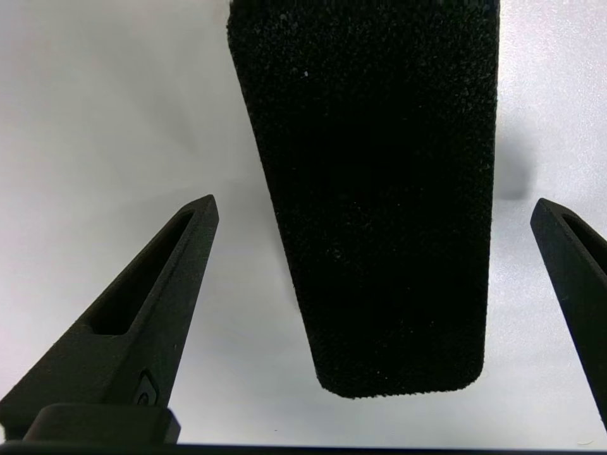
[INFO] lens-to-whiteboard eraser at (372, 190) distance: 9.9 centimeters
[INFO] point (353, 412) distance to camera: 19.6 centimeters
[INFO] depth reading for point (374, 385): 13.4 centimeters
[INFO] camera range to point (432, 110): 8.8 centimeters
[INFO] point (48, 166) camera distance: 14.7 centimeters
[INFO] closest to lens, point (187, 142) or point (396, 63): point (396, 63)
[INFO] lens-to-point (163, 189) distance: 14.5 centimeters
